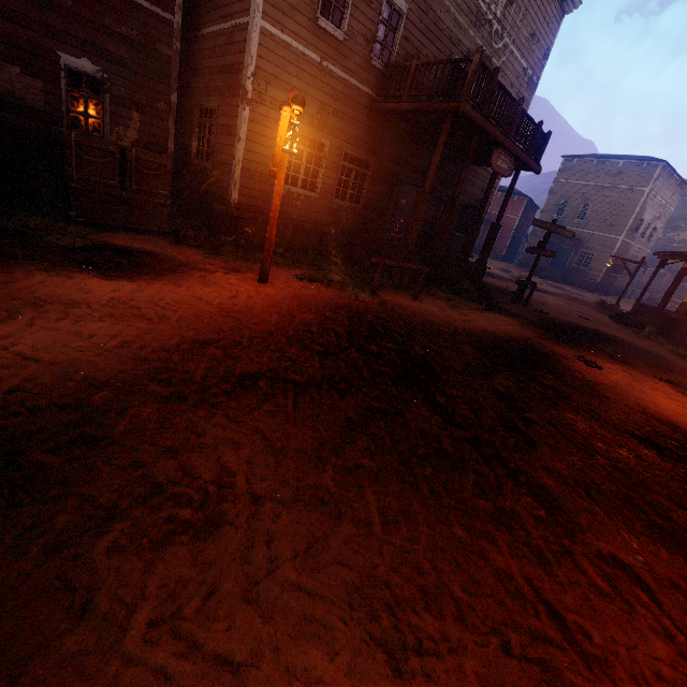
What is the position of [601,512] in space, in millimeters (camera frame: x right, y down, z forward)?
(2309, 1512, 3072)

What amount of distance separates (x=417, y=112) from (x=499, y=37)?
6.46 metres

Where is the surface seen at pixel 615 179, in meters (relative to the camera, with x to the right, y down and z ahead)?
(23.94, -14.40, 30.22)

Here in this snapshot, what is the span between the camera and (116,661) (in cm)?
141

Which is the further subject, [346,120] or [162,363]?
[346,120]

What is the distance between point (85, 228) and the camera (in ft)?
23.9

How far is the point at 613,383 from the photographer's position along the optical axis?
687 cm

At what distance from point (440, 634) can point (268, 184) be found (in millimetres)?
9882

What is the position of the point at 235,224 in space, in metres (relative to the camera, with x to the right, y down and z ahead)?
(-2.93, -3.23, 9.34)

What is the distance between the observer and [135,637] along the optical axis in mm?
1486

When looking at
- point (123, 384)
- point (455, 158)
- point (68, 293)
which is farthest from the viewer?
point (455, 158)

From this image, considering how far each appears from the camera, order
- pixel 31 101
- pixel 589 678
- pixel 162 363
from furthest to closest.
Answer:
pixel 31 101 → pixel 162 363 → pixel 589 678

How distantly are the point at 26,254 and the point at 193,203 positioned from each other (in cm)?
627

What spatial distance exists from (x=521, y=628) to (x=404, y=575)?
2.29 feet

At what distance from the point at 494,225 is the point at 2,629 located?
50.0ft

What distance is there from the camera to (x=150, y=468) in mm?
2314

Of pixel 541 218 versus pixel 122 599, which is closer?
pixel 122 599

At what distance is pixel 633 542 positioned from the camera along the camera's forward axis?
9.34ft

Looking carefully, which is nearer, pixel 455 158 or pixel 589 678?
pixel 589 678

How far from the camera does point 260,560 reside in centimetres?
193

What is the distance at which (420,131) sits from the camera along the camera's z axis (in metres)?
11.6

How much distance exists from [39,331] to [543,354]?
335 inches

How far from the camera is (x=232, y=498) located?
2256mm
